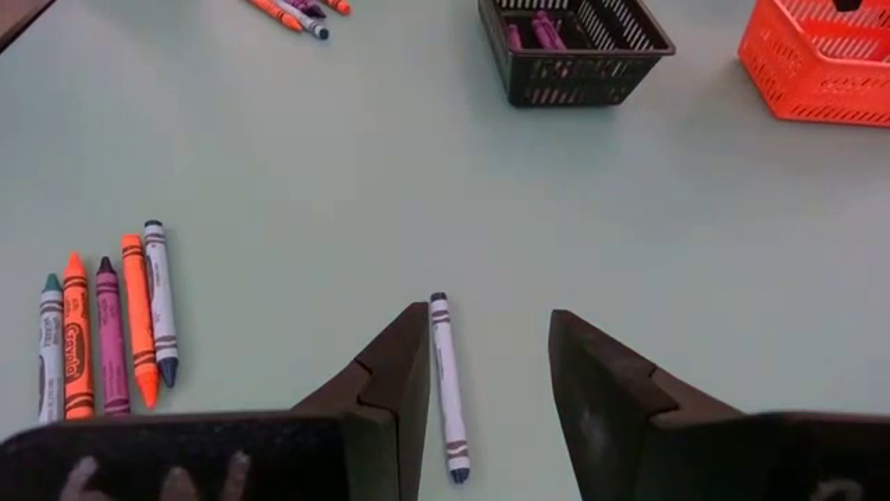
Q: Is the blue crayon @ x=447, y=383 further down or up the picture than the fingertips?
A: down
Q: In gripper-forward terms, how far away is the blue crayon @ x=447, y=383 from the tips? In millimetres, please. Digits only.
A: 62
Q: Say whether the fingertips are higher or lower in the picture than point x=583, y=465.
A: higher
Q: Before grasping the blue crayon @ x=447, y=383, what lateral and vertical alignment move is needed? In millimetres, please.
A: 13 left, 62 down
